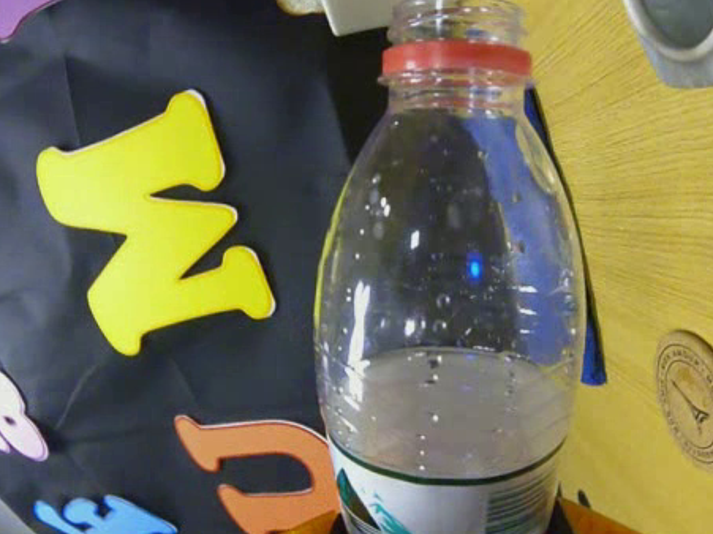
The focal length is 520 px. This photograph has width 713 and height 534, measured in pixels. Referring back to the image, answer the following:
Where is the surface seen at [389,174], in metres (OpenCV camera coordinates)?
(0.006, -0.020, 0.093)

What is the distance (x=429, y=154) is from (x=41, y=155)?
2.312 ft

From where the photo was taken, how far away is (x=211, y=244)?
0.605 m

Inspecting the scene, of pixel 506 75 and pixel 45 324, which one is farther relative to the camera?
pixel 45 324

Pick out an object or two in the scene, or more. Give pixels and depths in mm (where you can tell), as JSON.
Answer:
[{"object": "round brown coaster", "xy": [701, 400], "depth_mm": 258}, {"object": "red neck ring", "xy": [459, 60]}]

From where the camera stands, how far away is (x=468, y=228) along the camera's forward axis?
0.284 feet

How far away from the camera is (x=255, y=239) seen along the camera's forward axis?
0.597 metres

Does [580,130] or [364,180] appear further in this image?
[580,130]

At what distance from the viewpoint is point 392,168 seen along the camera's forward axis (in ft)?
0.304

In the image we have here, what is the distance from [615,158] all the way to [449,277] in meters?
0.281

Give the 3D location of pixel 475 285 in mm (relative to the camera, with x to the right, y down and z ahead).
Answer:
(21, 4, 86)

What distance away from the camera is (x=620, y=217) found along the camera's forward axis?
1.055 feet

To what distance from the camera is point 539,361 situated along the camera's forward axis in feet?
0.291

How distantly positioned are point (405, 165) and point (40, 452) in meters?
1.022

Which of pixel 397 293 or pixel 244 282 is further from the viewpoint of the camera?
pixel 244 282

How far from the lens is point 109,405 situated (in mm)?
714

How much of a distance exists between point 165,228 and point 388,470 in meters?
0.579

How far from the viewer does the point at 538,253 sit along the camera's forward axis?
88 mm
